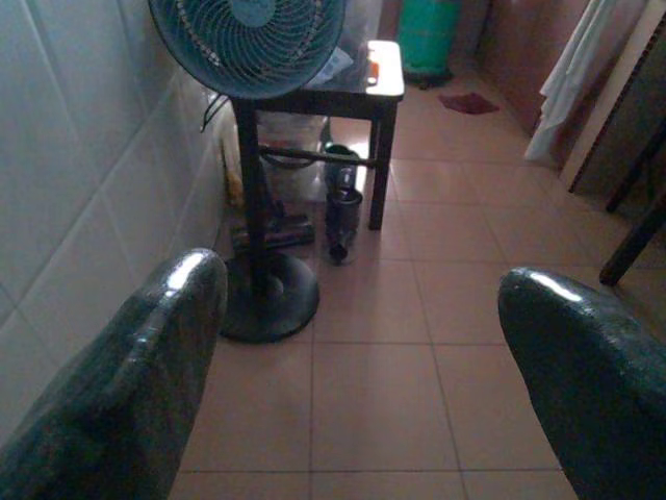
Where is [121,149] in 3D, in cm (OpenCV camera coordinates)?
(-28.2, -13.4, 56.1)

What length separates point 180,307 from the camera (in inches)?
2.90

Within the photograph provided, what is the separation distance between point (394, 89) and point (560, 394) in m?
0.979

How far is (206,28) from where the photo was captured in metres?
0.537

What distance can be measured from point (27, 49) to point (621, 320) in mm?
492

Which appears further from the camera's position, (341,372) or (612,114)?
(612,114)

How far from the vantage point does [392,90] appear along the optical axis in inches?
37.92

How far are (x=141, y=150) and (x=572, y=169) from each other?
54.17 inches

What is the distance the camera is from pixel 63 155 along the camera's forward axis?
0.440 meters

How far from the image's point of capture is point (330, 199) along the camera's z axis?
101.9cm

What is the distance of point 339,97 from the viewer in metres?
0.947

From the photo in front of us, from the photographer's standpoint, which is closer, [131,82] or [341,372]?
[131,82]

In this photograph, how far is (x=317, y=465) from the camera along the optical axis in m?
0.781

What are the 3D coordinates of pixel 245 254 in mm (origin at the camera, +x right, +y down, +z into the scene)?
(-226, 10, 1077)

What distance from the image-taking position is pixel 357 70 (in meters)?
0.919

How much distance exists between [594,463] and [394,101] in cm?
96.8

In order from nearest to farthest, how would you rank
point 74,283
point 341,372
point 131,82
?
point 74,283 → point 131,82 → point 341,372

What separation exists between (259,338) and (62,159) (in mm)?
566

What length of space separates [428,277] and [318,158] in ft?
1.356

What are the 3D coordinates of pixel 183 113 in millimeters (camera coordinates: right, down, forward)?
(-285, -260, 802)

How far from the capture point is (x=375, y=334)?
3.171 feet

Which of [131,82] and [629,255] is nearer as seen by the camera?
[131,82]

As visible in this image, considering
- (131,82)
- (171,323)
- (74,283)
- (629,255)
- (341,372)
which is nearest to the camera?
(171,323)
